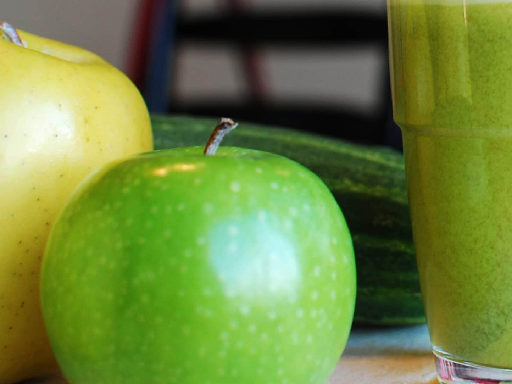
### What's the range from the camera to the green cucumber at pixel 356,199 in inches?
~16.8 in.

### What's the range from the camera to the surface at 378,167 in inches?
~17.1 in.

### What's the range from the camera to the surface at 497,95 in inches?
~13.7 in.

